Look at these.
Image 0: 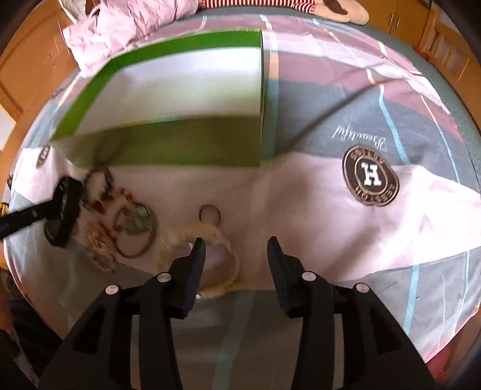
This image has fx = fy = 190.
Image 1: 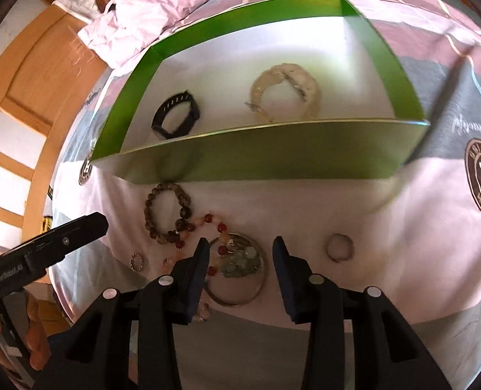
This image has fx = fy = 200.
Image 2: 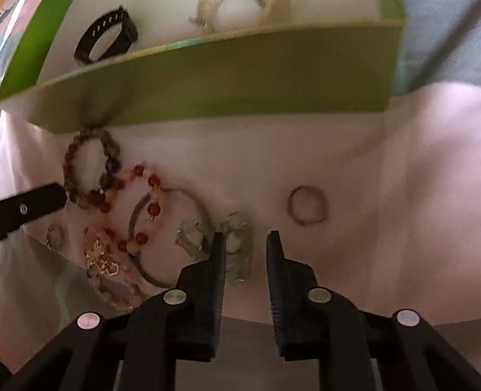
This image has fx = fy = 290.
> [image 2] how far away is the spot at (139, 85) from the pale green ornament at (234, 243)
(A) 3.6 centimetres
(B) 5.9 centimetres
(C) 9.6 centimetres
(C)
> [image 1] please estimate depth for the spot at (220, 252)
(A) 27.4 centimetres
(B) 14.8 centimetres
(B)
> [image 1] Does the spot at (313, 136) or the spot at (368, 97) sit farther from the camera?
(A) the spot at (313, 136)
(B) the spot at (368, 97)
(B)
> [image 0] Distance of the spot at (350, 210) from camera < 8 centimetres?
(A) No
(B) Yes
(A)
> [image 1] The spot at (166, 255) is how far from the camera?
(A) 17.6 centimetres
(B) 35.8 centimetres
(A)
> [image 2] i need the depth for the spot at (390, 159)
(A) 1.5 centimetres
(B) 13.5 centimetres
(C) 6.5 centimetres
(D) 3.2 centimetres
(B)
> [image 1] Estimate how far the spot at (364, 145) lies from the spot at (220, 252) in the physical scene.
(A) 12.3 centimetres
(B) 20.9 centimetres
(A)
